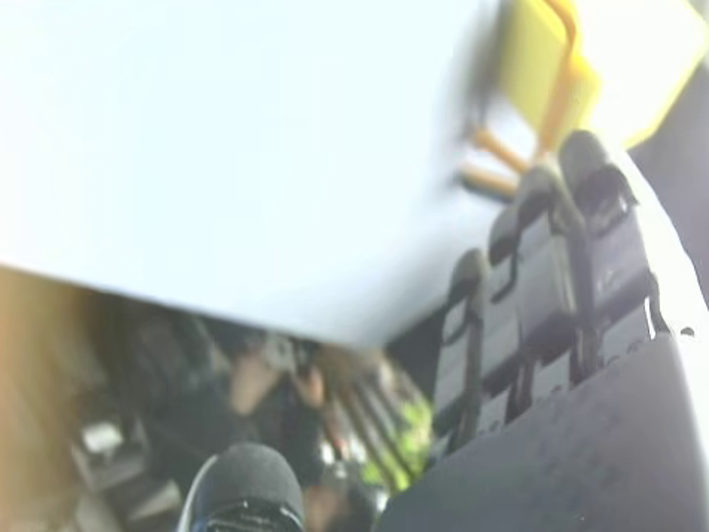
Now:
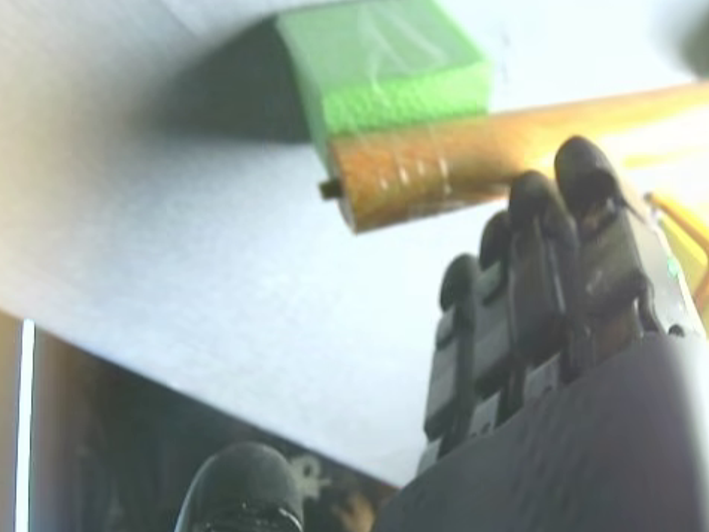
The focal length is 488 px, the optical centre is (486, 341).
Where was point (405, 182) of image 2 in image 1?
out of view
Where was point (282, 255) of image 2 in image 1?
[7, 59]
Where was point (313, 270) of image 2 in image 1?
[63, 77]
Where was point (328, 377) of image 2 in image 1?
[151, 218]
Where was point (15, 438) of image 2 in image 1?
out of view
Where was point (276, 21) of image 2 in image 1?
out of view
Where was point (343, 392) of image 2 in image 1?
[180, 234]
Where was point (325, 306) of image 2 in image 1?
[104, 126]
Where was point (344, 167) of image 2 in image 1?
out of view
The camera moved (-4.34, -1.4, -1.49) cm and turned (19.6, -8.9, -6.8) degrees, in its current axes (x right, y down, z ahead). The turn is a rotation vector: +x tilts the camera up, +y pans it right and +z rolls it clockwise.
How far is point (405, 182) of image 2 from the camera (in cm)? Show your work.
Match in image 1: out of view, so can't triangulate
Depth by eye: about 16.5 cm
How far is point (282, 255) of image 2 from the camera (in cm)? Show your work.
Match in image 1: (7, 59)
Lens distortion: too large to triangulate
Depth by eye: about 28.1 cm
